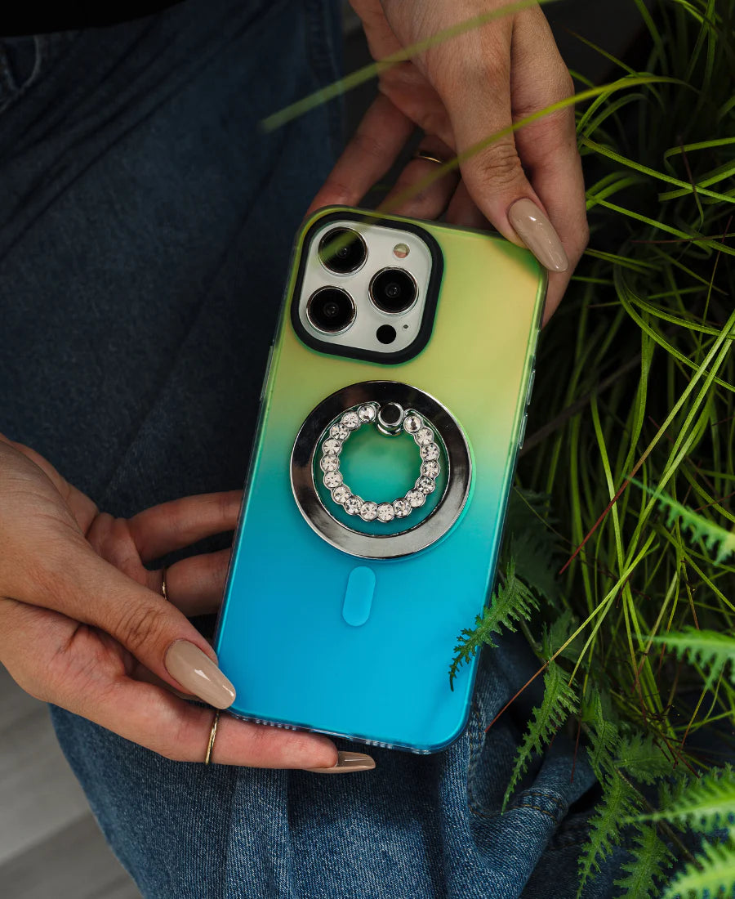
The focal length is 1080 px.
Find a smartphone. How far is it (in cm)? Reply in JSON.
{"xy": [381, 476], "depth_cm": 35.6}
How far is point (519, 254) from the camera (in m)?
0.34
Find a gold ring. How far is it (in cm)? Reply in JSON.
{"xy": [212, 739], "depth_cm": 32.7}
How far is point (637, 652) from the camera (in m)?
0.33
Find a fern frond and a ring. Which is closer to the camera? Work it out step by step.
Fern frond: pixel (544, 721), depth ≈ 29.4 cm
Ring: pixel (387, 422), depth ≈ 35.0 cm
Compare the depths: 29.4 < 35.0
Closer to the camera: fern frond
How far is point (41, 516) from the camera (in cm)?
33.0
